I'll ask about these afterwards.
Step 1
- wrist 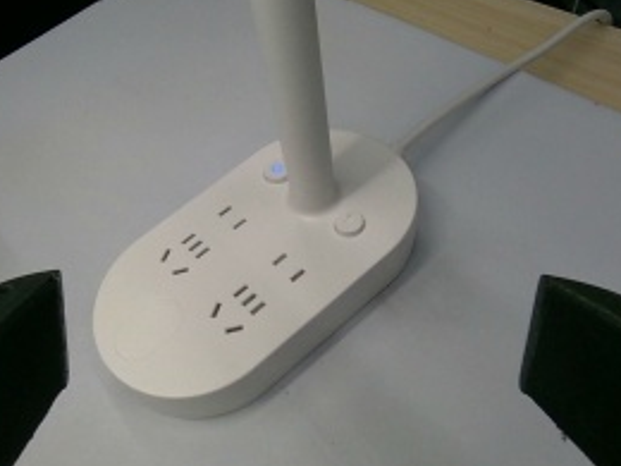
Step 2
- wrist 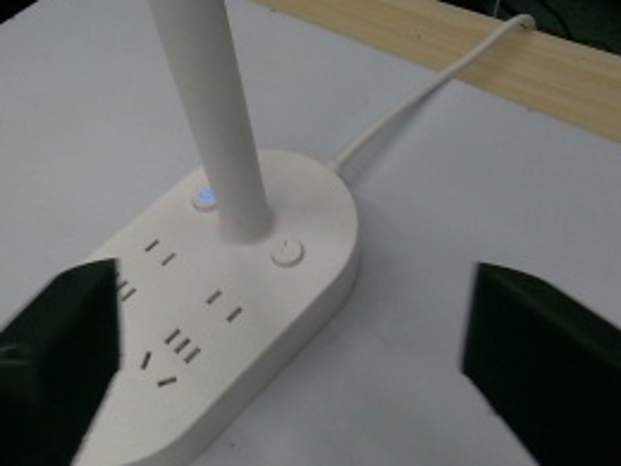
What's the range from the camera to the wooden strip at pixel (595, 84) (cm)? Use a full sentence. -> Relative to the camera, the wooden strip at pixel (595, 84) sits at a depth of 33.5 cm.
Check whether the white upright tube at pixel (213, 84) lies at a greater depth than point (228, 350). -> no
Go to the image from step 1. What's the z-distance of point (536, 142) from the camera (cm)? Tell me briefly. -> The camera sees point (536, 142) at a depth of 31.4 cm.
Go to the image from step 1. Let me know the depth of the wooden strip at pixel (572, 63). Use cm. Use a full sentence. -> As far as I can tell, the wooden strip at pixel (572, 63) is 35.5 cm from the camera.
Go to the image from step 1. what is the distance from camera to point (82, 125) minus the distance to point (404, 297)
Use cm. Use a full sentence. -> Along the viewing axis, point (82, 125) lies beyond point (404, 297) by 11.0 cm.
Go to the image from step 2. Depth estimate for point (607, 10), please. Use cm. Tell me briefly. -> The camera sees point (607, 10) at a depth of 154.1 cm.
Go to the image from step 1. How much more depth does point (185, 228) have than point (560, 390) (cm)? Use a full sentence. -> The distance from the camera to point (185, 228) exceeds that to point (560, 390) by 17.4 cm.
